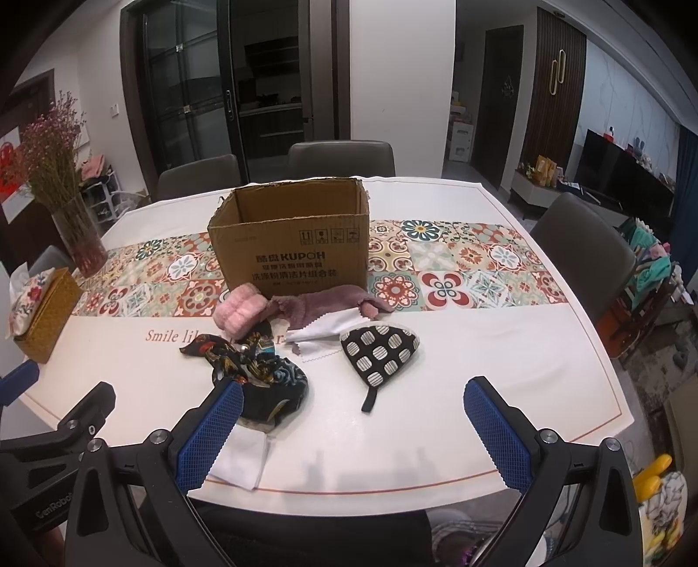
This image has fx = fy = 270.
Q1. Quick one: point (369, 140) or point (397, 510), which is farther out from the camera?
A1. point (369, 140)

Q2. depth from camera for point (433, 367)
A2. 361 millimetres

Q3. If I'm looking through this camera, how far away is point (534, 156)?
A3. 1982 millimetres

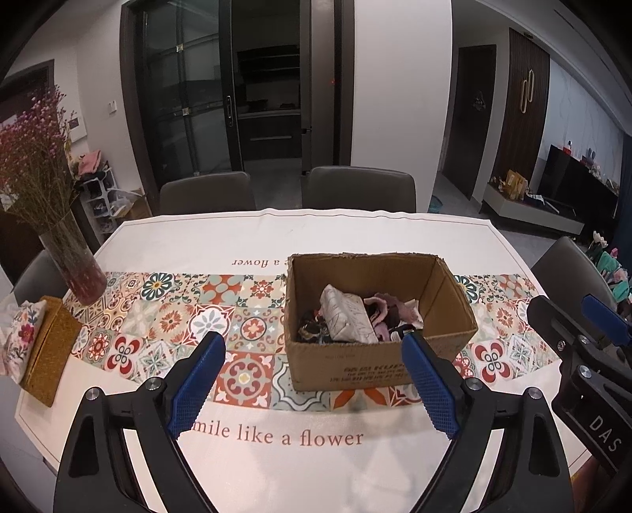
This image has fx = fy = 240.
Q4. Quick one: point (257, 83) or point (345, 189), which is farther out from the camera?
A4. point (257, 83)

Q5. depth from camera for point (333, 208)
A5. 789 millimetres

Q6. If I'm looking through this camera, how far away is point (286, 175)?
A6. 2854 millimetres

